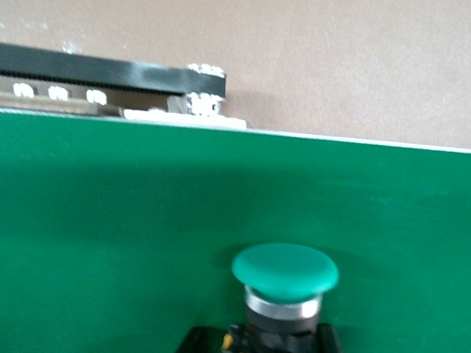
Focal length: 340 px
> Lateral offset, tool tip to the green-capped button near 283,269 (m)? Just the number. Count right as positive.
+0.010
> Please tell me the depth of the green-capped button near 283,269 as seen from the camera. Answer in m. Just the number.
0.123
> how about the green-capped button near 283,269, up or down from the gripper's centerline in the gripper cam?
up
